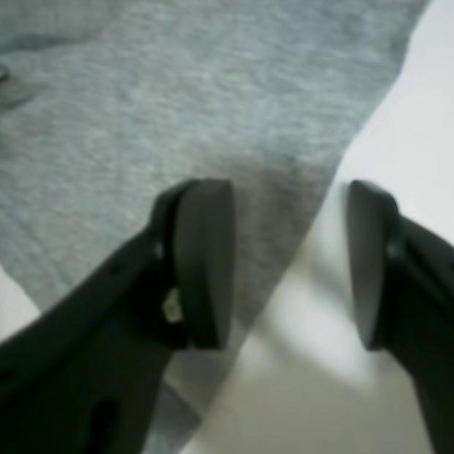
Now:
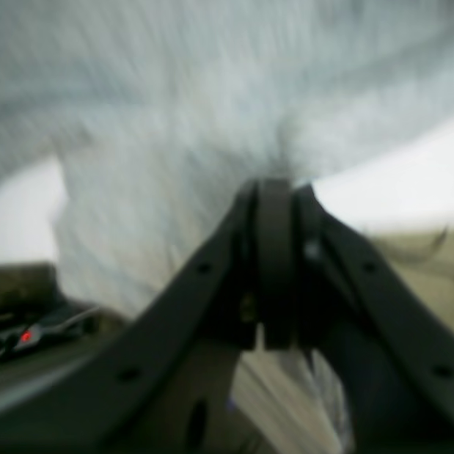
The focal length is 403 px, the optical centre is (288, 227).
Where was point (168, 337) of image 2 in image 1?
on the gripper
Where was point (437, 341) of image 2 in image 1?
on the gripper
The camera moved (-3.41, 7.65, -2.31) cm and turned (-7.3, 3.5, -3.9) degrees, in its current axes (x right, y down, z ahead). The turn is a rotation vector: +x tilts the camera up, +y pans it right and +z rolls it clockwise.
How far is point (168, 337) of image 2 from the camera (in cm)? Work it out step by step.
Match in image 1: it moves with the camera, so can't triangulate
Depth ~ 6.6 cm
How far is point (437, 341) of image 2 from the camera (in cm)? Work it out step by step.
Match in image 1: it moves with the camera, so can't triangulate
Depth ~ 6.4 cm
